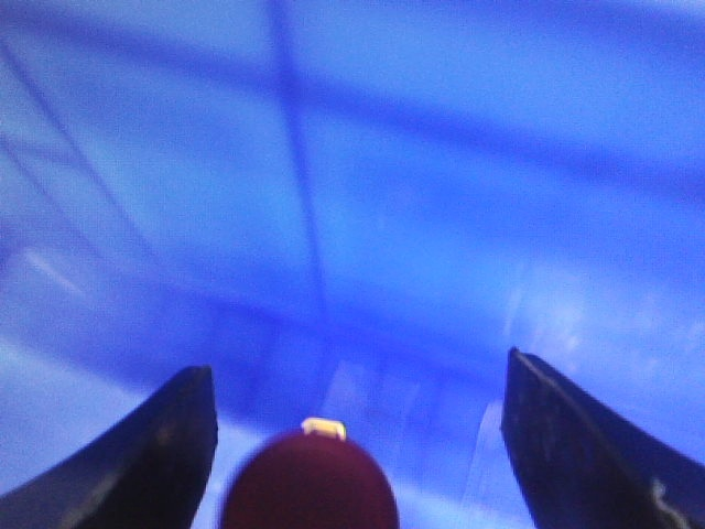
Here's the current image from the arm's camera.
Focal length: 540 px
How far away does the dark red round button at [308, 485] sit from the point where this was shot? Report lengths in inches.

4.8 inches.

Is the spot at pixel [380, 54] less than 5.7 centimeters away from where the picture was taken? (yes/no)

No.

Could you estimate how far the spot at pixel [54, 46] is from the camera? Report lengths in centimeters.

11.1 centimeters.

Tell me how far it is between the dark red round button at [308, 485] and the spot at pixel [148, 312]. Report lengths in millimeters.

123 millimeters.

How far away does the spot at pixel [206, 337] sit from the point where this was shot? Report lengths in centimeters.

21.4 centimeters.

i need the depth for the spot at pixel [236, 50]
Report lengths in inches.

3.8 inches.

